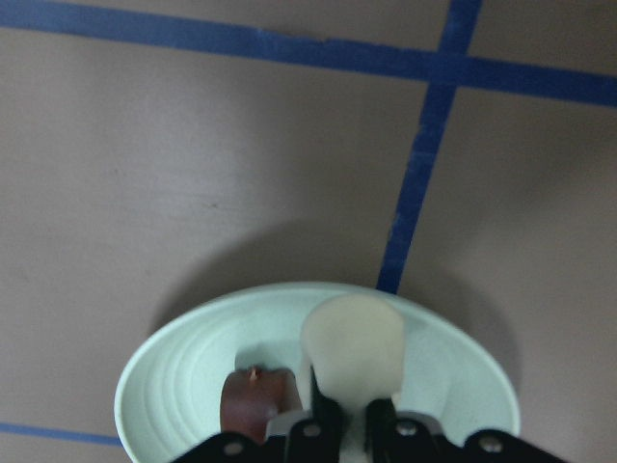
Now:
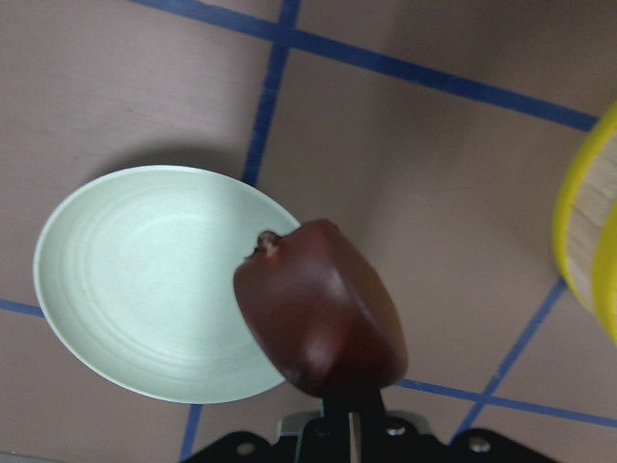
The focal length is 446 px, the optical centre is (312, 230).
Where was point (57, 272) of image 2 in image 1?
[142, 414]
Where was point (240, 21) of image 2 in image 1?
[375, 57]
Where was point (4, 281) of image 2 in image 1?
[80, 412]
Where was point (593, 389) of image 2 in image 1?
out of view
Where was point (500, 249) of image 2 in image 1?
out of view
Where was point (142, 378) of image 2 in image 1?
out of view
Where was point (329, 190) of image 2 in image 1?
[510, 280]
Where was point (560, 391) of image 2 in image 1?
out of view
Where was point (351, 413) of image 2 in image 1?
moved
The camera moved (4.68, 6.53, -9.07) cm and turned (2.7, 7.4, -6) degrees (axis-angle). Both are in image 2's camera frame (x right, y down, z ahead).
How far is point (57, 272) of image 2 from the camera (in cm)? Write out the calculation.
Match in image 1: (142, 414)
Lens distortion: small
Without the rotation = (142, 414) rotated by (-2.7, -7.4, 6) degrees = (46, 428)
Disparity in y = 428 - 272 = 156 px
Pixels from centre = 428 - 230 = 198 px
Depth = (focal length * move down - pixels from centre * move ahead) / disparity = (446 * 6.53 - 198 * (-9.07)) / 156 = (2912.38 - (-1795.86)) / 156 = 4708.24 / 156 = 30.2 cm
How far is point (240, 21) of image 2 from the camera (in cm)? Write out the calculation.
Match in image 1: (375, 57)
Lens distortion: small
Without the rotation = (375, 57) rotated by (-2.7, -7.4, 6) degrees = (333, 87)
Disparity in x = 333 - 240 = 93 px
Pixels from centre = 333 - 312 = 21 px
Depth = (focal length * move right - pixels from centre * move ahead) / disparity = (446 * 4.68 - 21 * (-9.07)) / 93 = (2087.28 - (-190.47)) / 93 = 2277.75 / 93 = 24.5 cm
